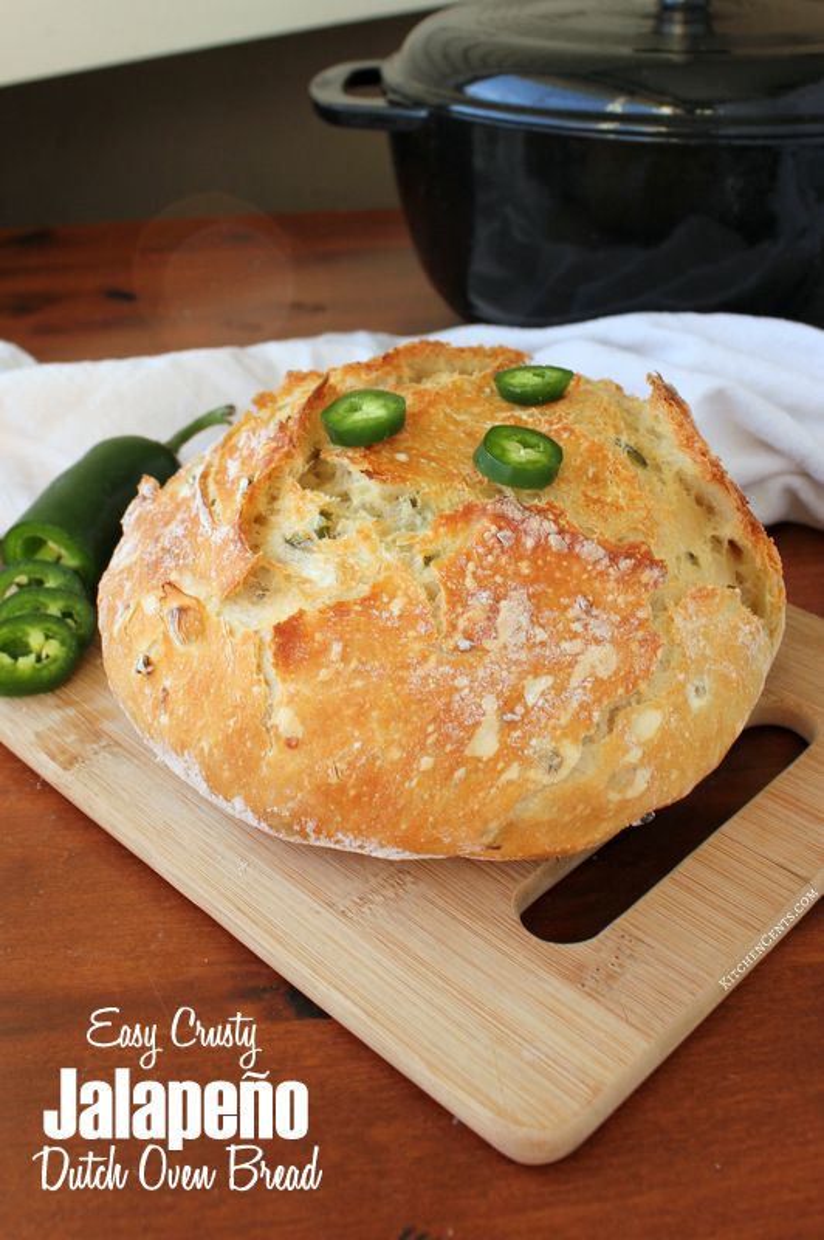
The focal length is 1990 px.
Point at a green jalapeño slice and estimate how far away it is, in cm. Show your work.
Location: (518, 458)
Endpoints: (476, 450), (559, 464)
Size in pixels = √((559 − 476)² + (464 − 450)²) = 84 px
Physical size ≈ 2.5 cm
Depth = focal length × physical size / size in pixels = 1990 × 2.5 / 84 = 59.2 cm
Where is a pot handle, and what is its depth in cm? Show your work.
Location: (360, 104)
Endpoints: (312, 79), (422, 123)
Size in pixels = √((422 − 312)² + (123 − 79)²) = 118 px
Physical size ≈ 4.7 cm
Depth = focal length × physical size / size in pixels = 1990 × 4.7 / 118 = 79.3 cm
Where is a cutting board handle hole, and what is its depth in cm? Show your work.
Location: (659, 842)
Endpoints: (535, 935), (795, 733)
Size in pixels = √((795 − 535)² + (935 − 733)²) = 329 px
Physical size ≈ 9.9 cm
Depth = focal length × physical size / size in pixels = 1990 × 9.9 / 329 = 59.9 cm
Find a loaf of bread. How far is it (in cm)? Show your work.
Location: (443, 616)
Endpoints: (104, 625), (782, 606)
Size in pixels = √((782 − 104)² + (625 − 606)²) = 678 px
Physical size ≈ 19.6 cm
Depth = focal length × physical size / size in pixels = 1990 × 19.6 / 678 = 57.5 cm
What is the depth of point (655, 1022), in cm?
53.1
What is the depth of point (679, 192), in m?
0.733
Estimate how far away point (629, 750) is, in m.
0.564
